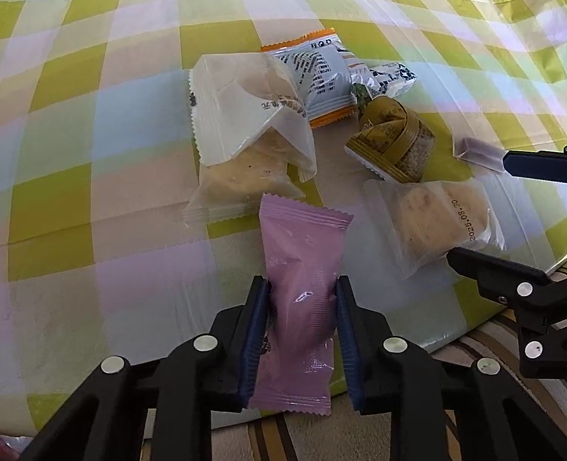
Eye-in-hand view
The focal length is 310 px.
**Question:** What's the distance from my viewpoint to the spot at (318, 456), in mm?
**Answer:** 94 mm.

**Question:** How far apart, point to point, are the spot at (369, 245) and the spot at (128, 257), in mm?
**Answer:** 114 mm.

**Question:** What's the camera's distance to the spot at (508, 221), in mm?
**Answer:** 168 mm.

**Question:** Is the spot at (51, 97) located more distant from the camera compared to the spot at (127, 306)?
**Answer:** Yes.

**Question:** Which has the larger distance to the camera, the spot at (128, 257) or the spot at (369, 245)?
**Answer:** The spot at (369, 245).

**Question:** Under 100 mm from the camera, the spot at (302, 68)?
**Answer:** No.

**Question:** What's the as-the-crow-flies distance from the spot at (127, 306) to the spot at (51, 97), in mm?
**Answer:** 150 mm.

